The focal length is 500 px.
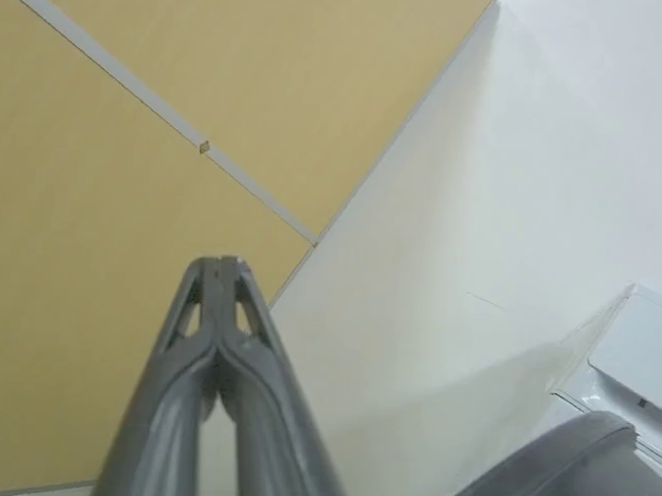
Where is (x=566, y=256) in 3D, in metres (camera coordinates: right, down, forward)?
(0.459, 0.017, 1.099)

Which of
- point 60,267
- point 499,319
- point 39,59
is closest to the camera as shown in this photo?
point 39,59

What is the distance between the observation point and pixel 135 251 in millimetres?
737

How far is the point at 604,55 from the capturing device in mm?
1201

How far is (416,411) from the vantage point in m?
1.070

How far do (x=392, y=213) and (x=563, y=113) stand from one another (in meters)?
0.421

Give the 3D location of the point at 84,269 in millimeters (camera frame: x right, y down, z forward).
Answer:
(-356, 33, 674)

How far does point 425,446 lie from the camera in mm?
1048

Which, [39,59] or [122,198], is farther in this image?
[122,198]

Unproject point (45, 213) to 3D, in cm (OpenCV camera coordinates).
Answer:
(-36.2, -4.3, 57.8)

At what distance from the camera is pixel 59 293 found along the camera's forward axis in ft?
2.157

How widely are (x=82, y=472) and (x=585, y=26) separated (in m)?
1.457

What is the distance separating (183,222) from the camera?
2.592 ft

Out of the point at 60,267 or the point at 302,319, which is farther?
the point at 302,319

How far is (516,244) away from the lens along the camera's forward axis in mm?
1124

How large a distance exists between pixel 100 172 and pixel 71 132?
0.071 m

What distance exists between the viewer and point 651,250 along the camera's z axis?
3.526 ft

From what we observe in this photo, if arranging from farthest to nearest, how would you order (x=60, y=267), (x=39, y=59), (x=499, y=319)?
1. (x=499, y=319)
2. (x=60, y=267)
3. (x=39, y=59)

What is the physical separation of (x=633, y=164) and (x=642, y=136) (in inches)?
2.49

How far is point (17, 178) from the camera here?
0.527m

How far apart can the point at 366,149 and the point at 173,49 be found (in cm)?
60.6

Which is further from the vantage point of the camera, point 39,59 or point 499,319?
point 499,319

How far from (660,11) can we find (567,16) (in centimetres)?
17.7
